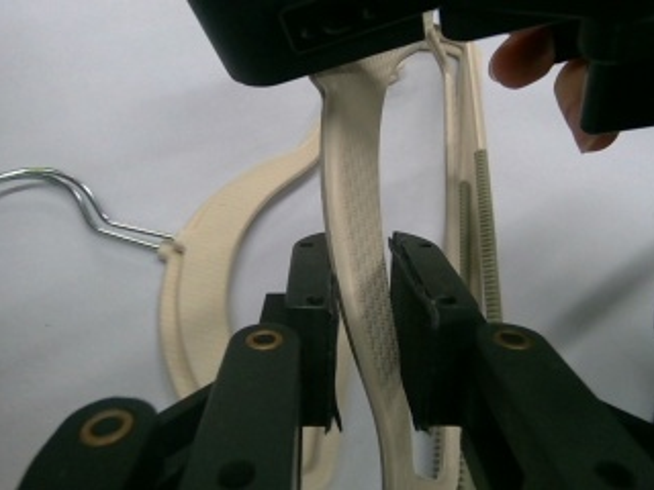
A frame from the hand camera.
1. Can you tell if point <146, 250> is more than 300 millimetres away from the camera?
no
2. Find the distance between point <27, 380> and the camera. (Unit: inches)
5.6
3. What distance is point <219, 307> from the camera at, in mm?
170
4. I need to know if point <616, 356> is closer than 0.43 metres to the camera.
yes
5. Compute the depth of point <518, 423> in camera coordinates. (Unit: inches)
2.3
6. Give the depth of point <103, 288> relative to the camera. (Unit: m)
0.163
